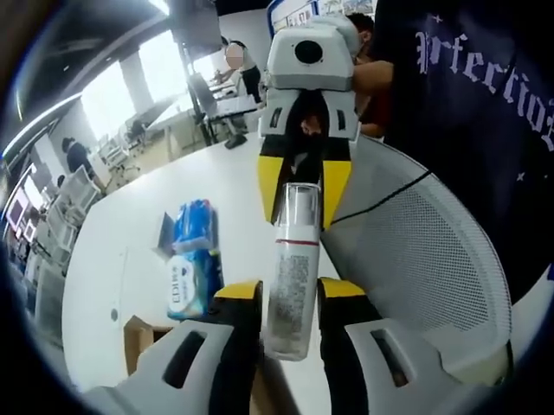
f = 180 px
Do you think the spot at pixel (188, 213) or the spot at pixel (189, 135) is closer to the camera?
Checking the spot at pixel (188, 213) against the spot at pixel (189, 135), the one with less depth is the spot at pixel (188, 213).
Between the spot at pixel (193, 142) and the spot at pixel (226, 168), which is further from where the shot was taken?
Looking at the spot at pixel (226, 168) and the spot at pixel (193, 142), the one further back is the spot at pixel (193, 142).
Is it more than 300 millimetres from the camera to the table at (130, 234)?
yes
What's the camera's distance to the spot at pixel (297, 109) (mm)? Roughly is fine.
In this image, the depth of the spot at pixel (297, 109) is roughly 154 millimetres.
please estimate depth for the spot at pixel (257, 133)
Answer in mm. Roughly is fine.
The camera's distance to the spot at pixel (257, 133) comes out to 807 millimetres.
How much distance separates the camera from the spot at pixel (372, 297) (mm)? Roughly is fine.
Measured from the camera, the spot at pixel (372, 297) is 279 millimetres away.
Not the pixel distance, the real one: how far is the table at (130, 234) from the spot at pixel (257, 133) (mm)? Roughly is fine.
Measured point to point, the table at (130, 234) and the spot at pixel (257, 133) are 686 millimetres apart.
